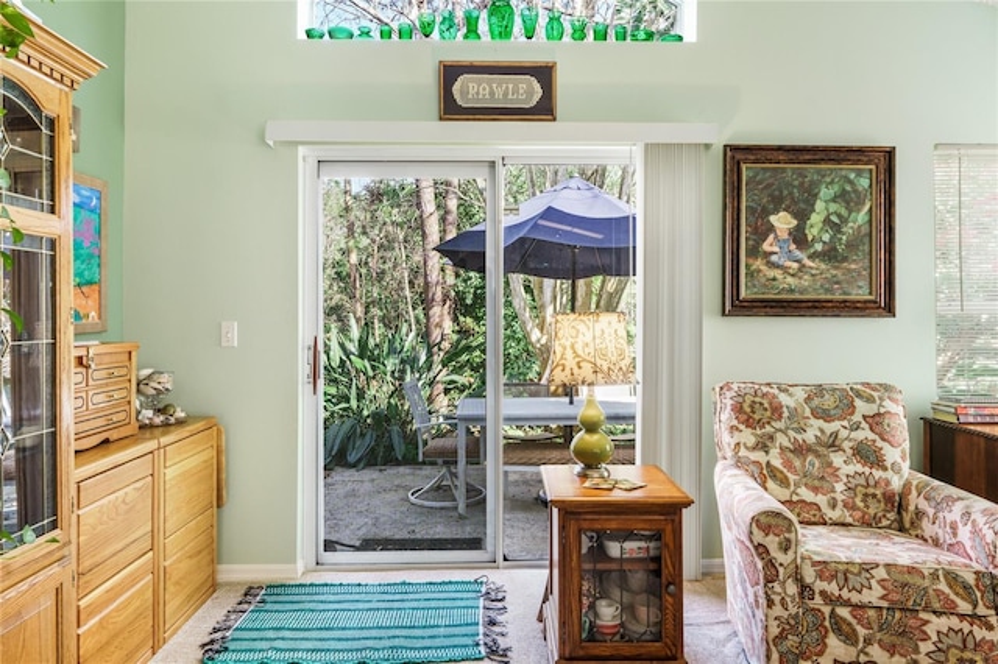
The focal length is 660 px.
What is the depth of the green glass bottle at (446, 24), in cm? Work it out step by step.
Opposite edges: (449, 9), (447, 40)
True size ≈ 15.0 cm
Apparent size = sqrt((449 - 447)^2 + (40 - 9)^2) = 31 px
Distance = focal length * true size / apparent size = 660 * 15.0 / 31 = 319.4 cm
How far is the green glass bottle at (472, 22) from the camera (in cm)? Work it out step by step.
Opposite edges: (472, 8), (472, 40)
True size ≈ 15.4 cm
Apparent size = 40 - 8 = 32 px
Distance = focal length * true size / apparent size = 660 * 15.4 / 32 = 317.6 cm
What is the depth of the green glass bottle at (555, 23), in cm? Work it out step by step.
Opposite edges: (554, 10), (554, 41)
True size ≈ 14.9 cm
Apparent size = 41 - 10 = 31 px
Distance = focal length * true size / apparent size = 660 * 14.9 / 31 = 317.2 cm
